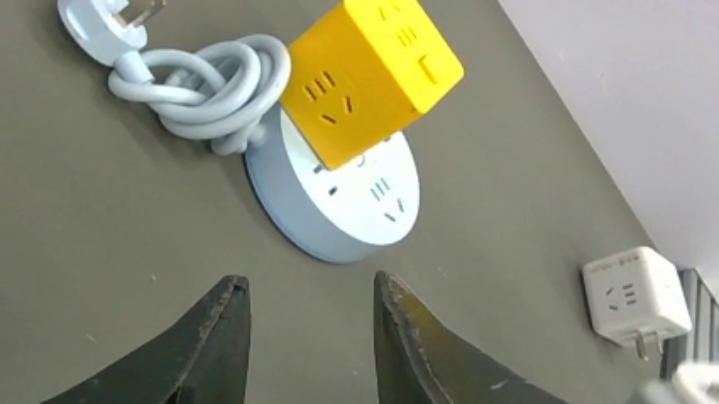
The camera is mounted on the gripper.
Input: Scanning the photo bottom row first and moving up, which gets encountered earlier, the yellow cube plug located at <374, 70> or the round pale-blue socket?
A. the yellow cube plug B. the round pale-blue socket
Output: B
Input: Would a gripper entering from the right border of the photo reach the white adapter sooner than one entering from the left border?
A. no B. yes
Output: B
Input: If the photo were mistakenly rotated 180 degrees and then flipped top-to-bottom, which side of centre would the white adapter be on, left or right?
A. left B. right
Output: A
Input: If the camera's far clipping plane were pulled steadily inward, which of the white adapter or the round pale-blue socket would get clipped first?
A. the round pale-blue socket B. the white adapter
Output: B
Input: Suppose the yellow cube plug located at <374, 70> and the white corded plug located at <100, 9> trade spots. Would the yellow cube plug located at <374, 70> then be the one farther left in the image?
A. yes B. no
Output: A
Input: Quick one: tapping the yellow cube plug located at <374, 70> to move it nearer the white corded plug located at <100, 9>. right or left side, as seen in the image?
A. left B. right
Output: B
